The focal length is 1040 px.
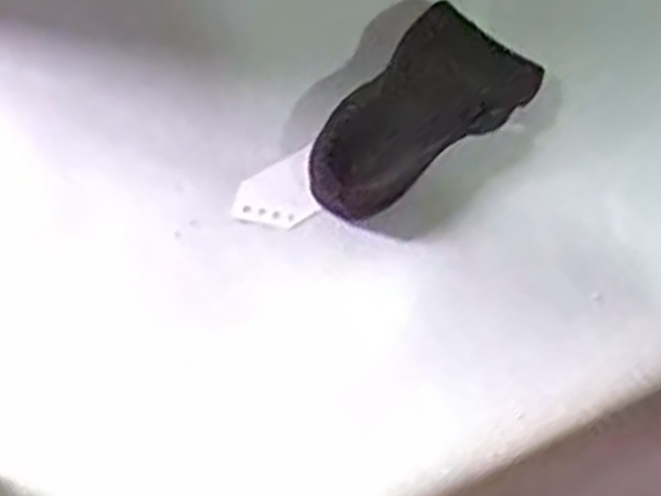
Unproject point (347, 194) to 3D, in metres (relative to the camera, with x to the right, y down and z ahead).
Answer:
(0.007, -0.021, 0.410)

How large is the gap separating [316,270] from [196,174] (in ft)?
0.23

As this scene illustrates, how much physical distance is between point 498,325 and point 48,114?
0.21 meters

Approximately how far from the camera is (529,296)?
15.56 inches

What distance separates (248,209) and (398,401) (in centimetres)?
9.7

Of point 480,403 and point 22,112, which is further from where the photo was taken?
point 22,112

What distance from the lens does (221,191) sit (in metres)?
0.42

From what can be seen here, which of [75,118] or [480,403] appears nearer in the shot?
[480,403]

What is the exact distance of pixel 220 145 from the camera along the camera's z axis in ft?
1.45

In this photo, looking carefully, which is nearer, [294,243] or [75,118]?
[294,243]

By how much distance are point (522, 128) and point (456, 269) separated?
79 mm

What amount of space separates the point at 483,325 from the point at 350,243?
0.199 ft

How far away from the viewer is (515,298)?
394 mm

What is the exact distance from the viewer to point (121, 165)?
43.8 cm

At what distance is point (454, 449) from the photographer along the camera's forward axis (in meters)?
0.38

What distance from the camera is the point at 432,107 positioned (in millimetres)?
428

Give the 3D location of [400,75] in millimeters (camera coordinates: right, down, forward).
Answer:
(28, -70, 425)

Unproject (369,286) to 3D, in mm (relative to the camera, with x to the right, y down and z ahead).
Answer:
(15, 15, 398)

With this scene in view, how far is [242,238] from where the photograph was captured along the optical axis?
409mm

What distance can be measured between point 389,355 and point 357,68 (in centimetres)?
12.7

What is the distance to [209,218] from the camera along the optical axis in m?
0.42
